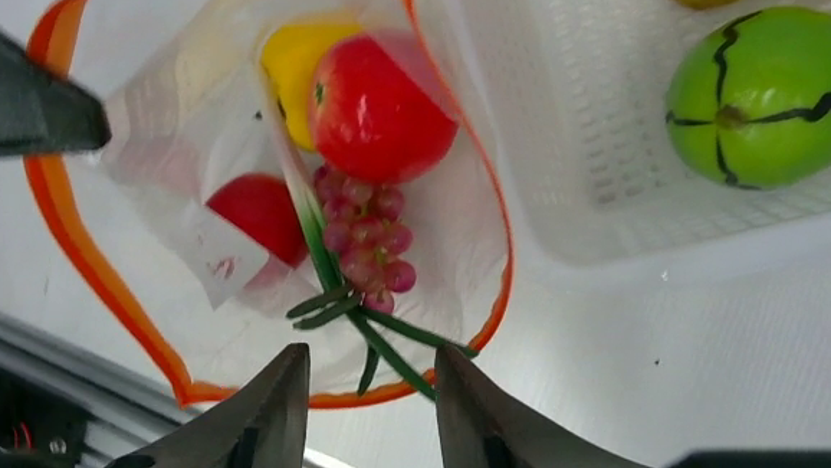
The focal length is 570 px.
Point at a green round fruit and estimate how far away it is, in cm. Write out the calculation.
Position in the image: (752, 95)
Edge pixels: (748, 15), (748, 189)
Apparent size = 189 − 15 = 174 px
Real size ≈ 7.8 cm
Depth = focal length × real size / apparent size = 570 × 7.8 / 174 = 25.6 cm
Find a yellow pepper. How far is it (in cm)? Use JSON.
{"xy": [292, 59], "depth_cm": 32.4}
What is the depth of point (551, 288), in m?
0.356
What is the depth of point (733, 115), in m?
0.247
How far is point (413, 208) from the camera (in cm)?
38.5
